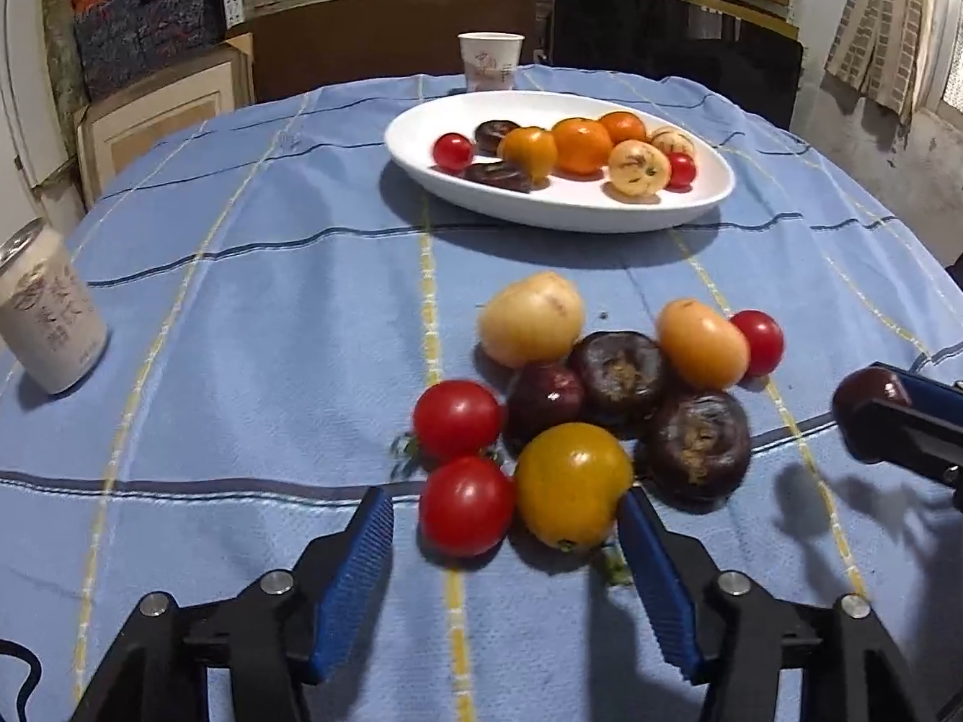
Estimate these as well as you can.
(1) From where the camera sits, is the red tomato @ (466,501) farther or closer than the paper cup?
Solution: closer
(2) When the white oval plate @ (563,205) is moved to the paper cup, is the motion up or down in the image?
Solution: up
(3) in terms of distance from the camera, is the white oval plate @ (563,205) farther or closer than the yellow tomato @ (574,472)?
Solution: farther
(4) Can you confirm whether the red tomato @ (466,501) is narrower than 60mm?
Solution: yep
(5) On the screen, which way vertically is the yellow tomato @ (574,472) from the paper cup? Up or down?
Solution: down
